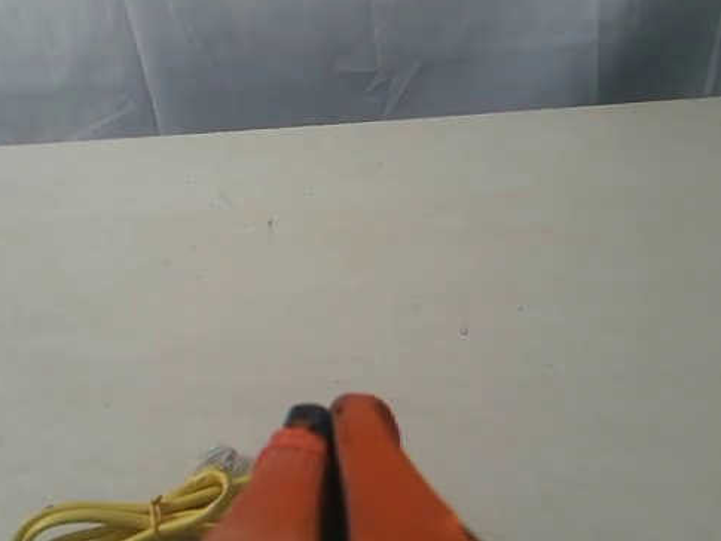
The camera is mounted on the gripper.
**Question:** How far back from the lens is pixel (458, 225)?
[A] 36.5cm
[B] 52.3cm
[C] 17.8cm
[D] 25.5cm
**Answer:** B

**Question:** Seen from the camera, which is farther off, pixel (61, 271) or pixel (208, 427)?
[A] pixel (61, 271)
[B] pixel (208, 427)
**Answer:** A

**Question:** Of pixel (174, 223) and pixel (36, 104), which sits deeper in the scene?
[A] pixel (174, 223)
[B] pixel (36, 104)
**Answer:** B

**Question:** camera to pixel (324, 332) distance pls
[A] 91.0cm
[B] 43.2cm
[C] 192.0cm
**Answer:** B

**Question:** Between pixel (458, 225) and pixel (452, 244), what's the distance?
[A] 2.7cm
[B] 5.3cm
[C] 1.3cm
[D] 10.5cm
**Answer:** A

